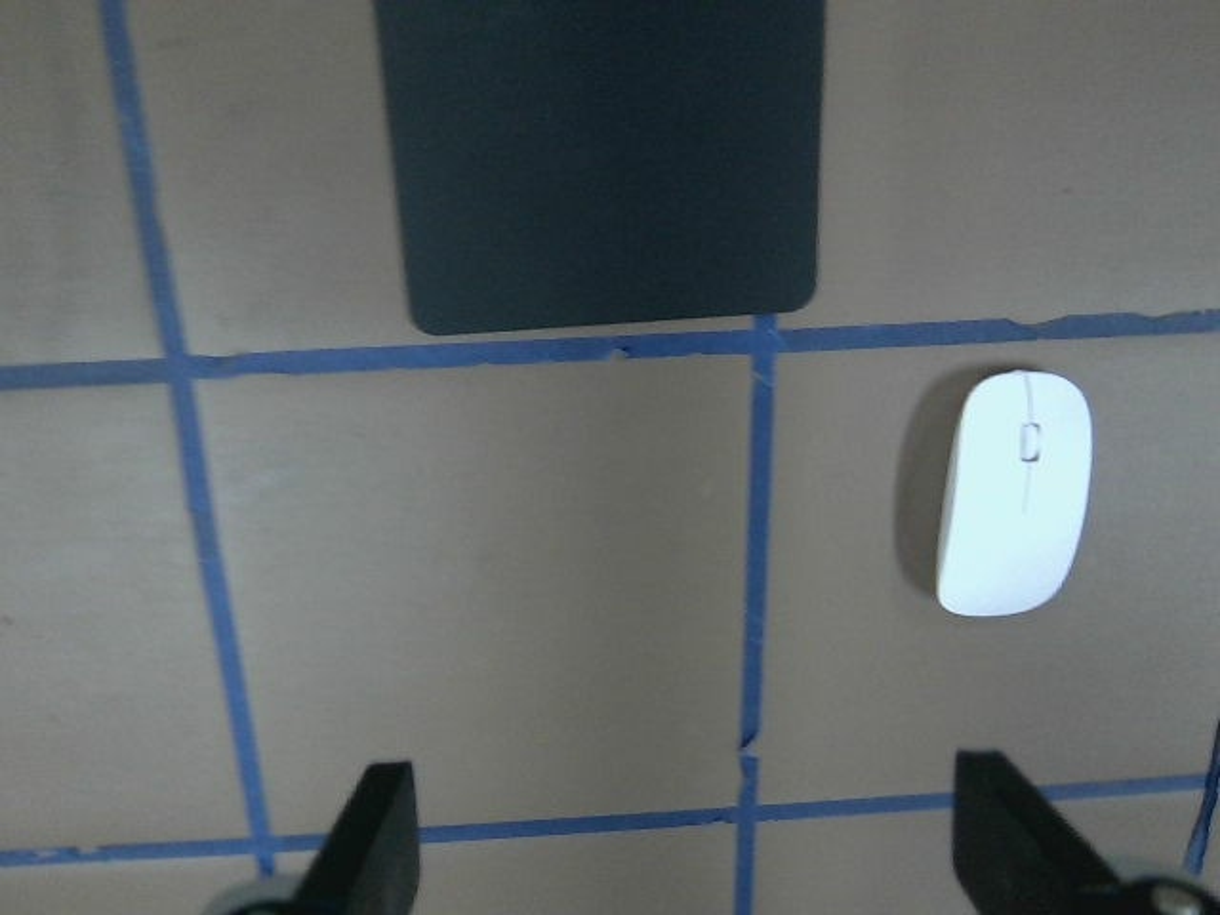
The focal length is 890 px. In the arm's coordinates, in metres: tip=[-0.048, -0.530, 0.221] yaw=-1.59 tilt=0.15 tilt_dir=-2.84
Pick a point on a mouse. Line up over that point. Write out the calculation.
Mouse: at (1022, 443)
Going straight down, the gripper lands at: (615, 457)
Gap right in the image: about 0.168 m
Gap up in the image: about 0.005 m
Image right, in the arm's axes = (cos(yaw), sin(yaw)) = (cos(-1.59), sin(-1.59)) = (-0.019, -1.000)
Image up, in the arm's axes = (-sin(yaw), cos(yaw)) = (1.000, -0.019)
Move = gap right * image right + gap up * image up = 0.168 * (-0.019, -1.000) + 0.005 * (1.000, -0.019) = (0.002, -0.168) m
Target = tip + move = (-0.048, -0.530) + (0.002, -0.168) = (-0.046, -0.698) m
Distance to move = sqrt(0.002^2 + (-0.168)^2) = 0.168 m
Lined up to begin with (within 0.02 m)? 0.168 >= 0.02, so no
